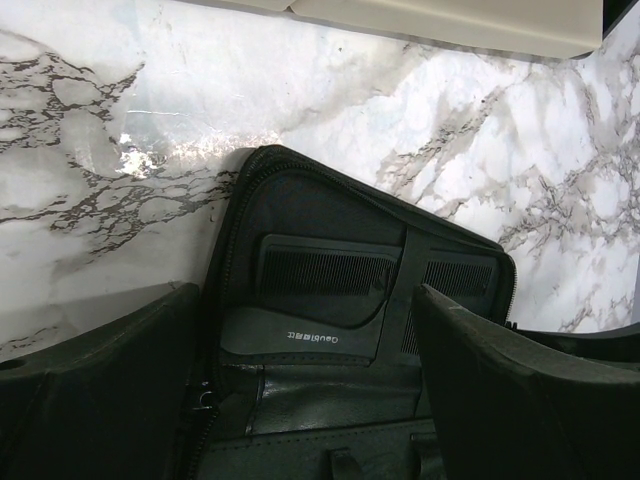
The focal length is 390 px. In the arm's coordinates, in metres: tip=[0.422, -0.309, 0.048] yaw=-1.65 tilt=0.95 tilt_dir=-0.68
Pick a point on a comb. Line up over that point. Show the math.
Comb: at (324, 272)
Where the gripper would land: (278, 284)
Error right in the picture ~ 0.024 m
Error up in the picture ~ 0.003 m
Picture right, in the arm's axes = (cos(yaw), sin(yaw)) = (cos(-1.65), sin(-1.65)) = (-0.079, -0.997)
Picture up, in the arm's axes = (-sin(yaw), cos(yaw)) = (0.997, -0.079)
Move = error right * picture right + error up * picture up = 0.024 * (-0.079, -0.997) + 0.003 * (0.997, -0.079) = (0.001, -0.024) m
New position = tip + move = (0.422, -0.309) + (0.001, -0.024) = (0.423, -0.333) m
Distance to move = sqrt(0.001**2 + (-0.024)**2) = 0.024 m
Lined up before moving (within 0.02 m)? 0.024 >= 0.02, so no
